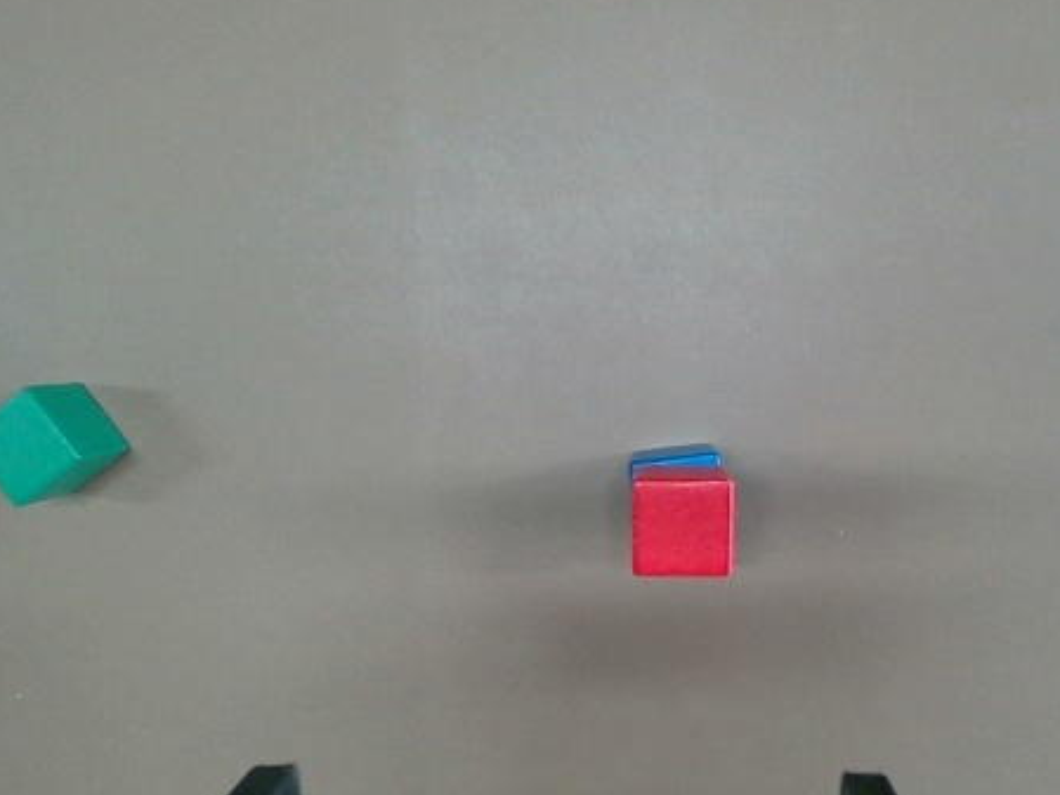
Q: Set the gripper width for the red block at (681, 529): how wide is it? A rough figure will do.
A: 5 cm
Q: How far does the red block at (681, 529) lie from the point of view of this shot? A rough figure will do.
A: 45 cm
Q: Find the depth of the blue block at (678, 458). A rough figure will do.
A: 50 cm
